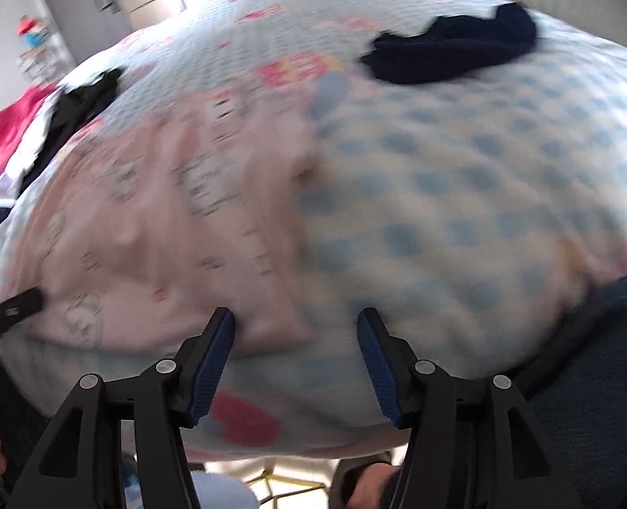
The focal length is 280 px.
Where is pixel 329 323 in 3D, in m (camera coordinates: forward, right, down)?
(0.113, 0.007, 0.029)

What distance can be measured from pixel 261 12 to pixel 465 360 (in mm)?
895

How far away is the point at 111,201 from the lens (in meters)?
0.14

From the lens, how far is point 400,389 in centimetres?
7.1

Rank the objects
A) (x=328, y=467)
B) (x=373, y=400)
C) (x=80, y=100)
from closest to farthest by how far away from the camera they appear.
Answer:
(x=373, y=400) → (x=80, y=100) → (x=328, y=467)

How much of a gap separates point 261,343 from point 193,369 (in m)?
0.04

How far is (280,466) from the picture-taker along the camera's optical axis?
0.46m

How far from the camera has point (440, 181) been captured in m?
0.12

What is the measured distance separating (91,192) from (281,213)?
0.475 feet

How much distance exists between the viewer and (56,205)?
0.15m

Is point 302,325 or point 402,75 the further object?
point 402,75

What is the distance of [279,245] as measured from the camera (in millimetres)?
120

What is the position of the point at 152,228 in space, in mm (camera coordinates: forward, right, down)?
(120, -79, -12)

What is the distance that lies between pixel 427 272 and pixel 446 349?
34 mm

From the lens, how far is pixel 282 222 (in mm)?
124

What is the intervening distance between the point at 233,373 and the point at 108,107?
1.774 feet

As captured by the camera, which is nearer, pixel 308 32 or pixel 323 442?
pixel 323 442

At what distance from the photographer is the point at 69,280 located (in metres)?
0.13

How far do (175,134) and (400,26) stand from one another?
42.5 cm

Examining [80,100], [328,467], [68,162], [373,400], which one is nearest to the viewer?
[373,400]

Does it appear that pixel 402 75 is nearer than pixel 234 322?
No

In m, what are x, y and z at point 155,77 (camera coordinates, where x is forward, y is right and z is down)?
(0.382, -0.296, -0.338)

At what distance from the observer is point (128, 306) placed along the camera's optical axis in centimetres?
11.9
